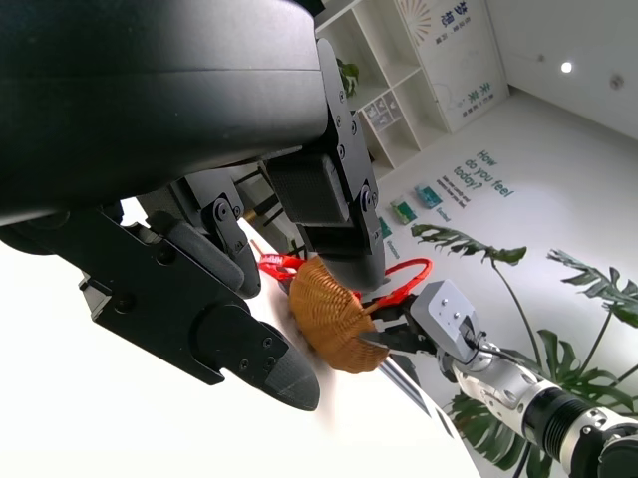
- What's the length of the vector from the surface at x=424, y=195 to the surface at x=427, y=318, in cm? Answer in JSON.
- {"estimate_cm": 359.4}
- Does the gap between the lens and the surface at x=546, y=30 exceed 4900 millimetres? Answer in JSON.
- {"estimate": false}
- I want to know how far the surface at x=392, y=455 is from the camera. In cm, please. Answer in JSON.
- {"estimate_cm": 60.5}
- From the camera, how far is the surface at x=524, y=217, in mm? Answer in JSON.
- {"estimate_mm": 3135}
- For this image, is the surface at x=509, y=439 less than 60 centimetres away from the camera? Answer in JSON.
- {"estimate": false}
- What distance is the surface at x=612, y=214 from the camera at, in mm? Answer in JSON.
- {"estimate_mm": 2782}
